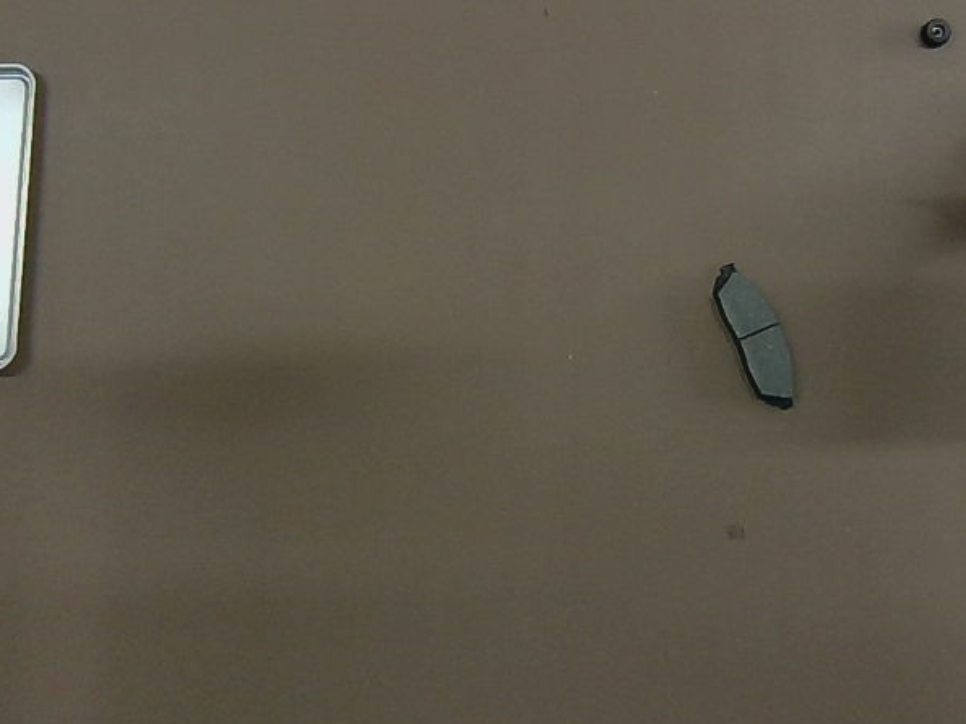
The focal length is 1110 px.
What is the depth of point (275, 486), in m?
0.850
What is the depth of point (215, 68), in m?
0.891
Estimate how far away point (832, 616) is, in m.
0.847
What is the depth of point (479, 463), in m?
0.855
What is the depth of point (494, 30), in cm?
89.8
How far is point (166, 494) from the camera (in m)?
0.849
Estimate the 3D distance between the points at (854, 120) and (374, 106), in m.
0.386
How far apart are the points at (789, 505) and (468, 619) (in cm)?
26.0
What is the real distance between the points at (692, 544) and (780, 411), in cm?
12.2
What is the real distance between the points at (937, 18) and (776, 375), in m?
0.319
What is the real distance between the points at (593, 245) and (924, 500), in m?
0.321
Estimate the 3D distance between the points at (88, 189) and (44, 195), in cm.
3.2
